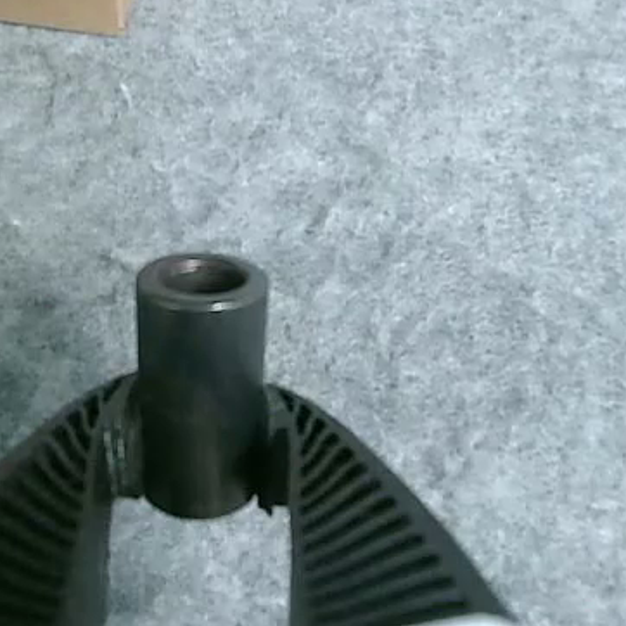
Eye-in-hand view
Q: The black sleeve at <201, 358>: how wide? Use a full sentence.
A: A grasp on the black sleeve at <201, 358> requires a jaw opening of about 1.9 centimetres.
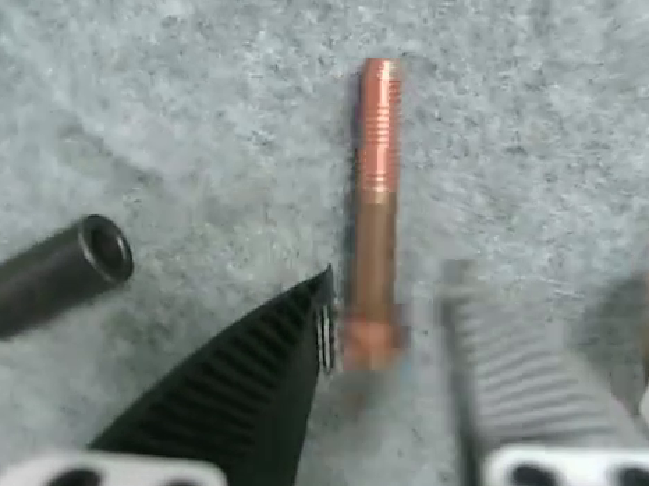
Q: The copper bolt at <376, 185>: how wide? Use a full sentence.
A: A grasp on the copper bolt at <376, 185> requires a jaw opening of about 1.0 centimetres.
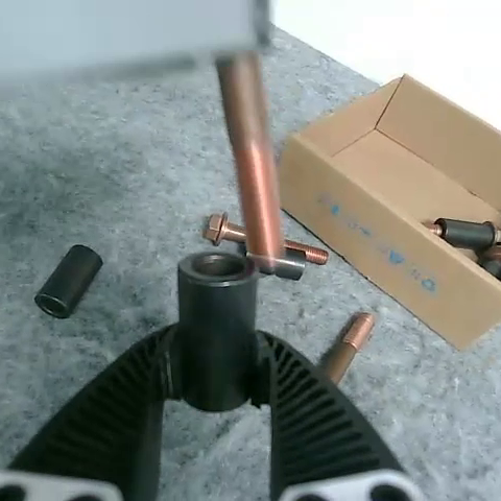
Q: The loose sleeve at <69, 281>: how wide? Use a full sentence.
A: A grasp on the loose sleeve at <69, 281> requires a jaw opening of about 1.8 centimetres.
